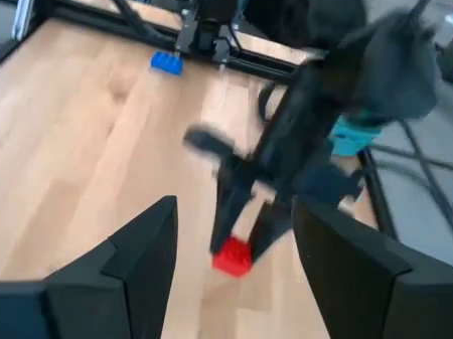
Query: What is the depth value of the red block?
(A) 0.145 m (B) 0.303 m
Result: (B)
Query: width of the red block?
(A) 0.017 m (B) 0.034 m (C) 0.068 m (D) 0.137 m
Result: (B)
